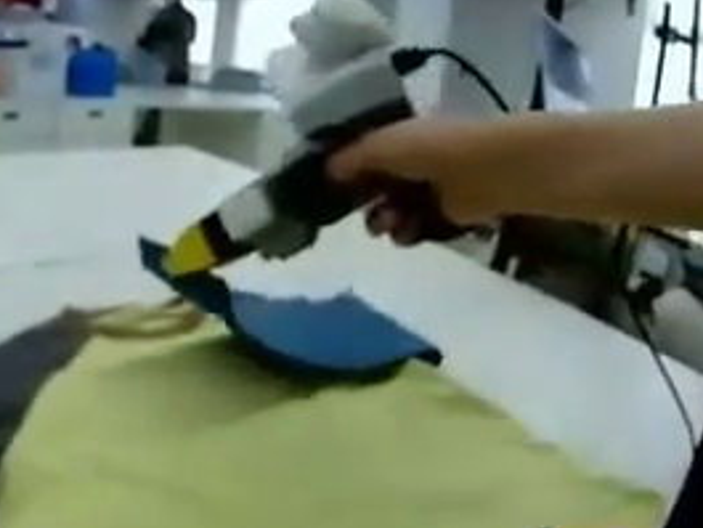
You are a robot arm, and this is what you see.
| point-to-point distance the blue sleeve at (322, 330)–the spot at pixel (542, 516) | 0.248 m |
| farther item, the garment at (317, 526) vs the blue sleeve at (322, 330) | the blue sleeve |
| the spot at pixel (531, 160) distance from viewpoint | 0.270 m |
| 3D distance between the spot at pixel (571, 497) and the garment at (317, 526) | 0.180 m |
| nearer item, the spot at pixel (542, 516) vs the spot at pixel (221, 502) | the spot at pixel (221, 502) |
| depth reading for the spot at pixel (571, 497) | 0.334 m |
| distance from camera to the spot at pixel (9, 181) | 0.791 m |
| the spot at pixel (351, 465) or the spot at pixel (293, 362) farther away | the spot at pixel (293, 362) |
